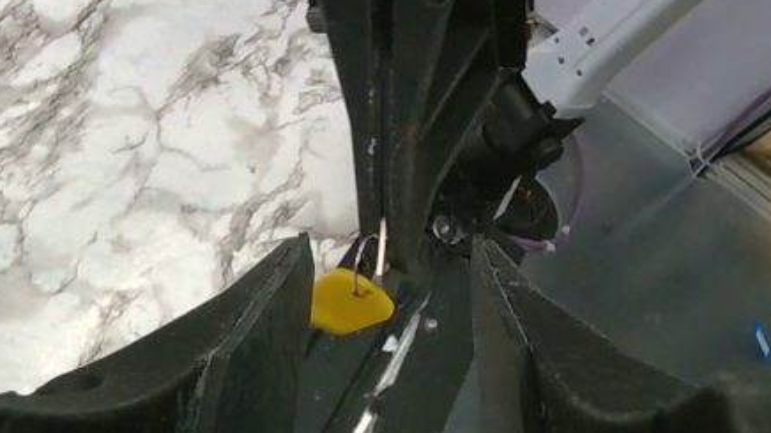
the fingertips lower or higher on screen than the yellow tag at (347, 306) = higher
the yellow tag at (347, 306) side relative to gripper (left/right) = left
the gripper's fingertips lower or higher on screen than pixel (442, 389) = higher
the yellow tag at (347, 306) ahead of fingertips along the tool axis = 15 millimetres
